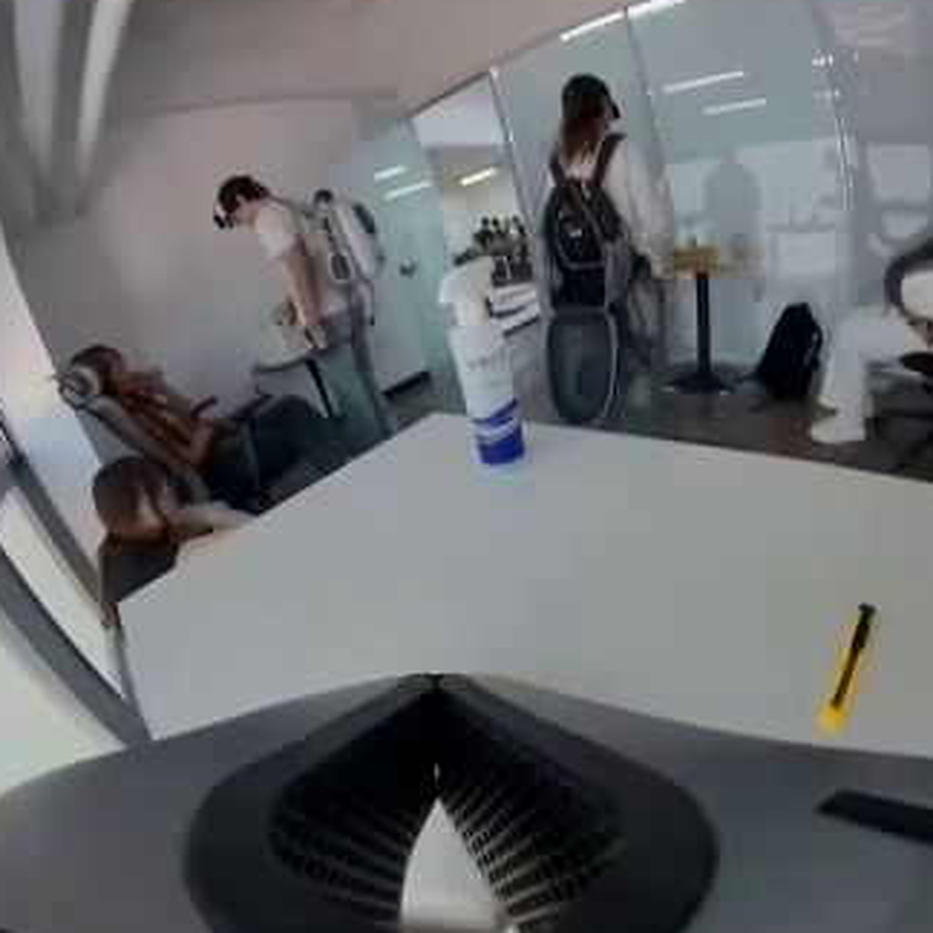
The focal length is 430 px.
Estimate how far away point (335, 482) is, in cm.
64.1
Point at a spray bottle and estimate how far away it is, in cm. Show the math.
Pixel: (479, 344)
Edges: (462, 265), (500, 465)
Apparent size = √((500 - 462)² + (465 - 265)²) = 204 px
Physical size ≈ 23.7 cm
Distance from the camera = focal length × physical size / apparent size = 430 × 23.7 / 204 = 50.0 cm
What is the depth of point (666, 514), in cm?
38.6
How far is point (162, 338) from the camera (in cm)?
238.5
